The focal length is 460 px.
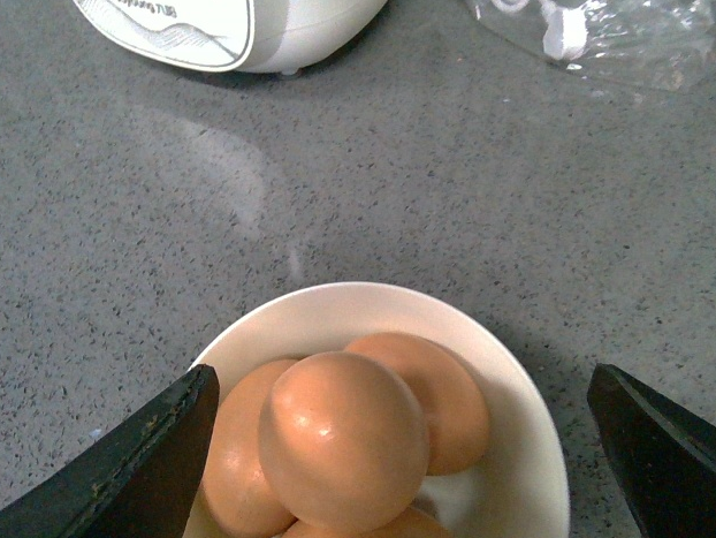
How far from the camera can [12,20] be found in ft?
1.249

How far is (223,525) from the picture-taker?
0.431 feet

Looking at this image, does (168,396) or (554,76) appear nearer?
(168,396)

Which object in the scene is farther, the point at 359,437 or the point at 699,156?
the point at 699,156

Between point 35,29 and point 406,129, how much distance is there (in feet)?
1.056

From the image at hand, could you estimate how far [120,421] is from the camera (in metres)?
0.183

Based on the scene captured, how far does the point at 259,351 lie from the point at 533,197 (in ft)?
0.577

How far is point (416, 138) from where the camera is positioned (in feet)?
0.929

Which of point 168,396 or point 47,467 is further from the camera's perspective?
point 47,467

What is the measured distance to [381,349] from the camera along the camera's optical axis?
6.08 inches

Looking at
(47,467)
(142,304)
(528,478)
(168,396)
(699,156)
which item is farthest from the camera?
(699,156)

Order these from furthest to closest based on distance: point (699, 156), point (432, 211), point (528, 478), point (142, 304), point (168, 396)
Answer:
point (699, 156)
point (432, 211)
point (142, 304)
point (528, 478)
point (168, 396)

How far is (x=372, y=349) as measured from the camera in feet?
0.509

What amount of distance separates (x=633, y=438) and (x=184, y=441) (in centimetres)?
8.4

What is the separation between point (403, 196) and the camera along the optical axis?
25.5 centimetres

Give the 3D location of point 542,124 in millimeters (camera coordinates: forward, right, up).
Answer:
(291, 117, 91)

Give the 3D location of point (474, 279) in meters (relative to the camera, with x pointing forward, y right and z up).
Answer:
(0.222, 0.056, -0.005)

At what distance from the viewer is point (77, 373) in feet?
0.640

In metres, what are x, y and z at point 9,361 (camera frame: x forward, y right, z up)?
(0.199, -0.154, -0.041)

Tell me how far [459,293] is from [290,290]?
80mm

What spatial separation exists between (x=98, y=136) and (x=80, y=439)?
7.68 inches

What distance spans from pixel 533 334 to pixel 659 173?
141mm

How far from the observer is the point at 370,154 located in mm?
275
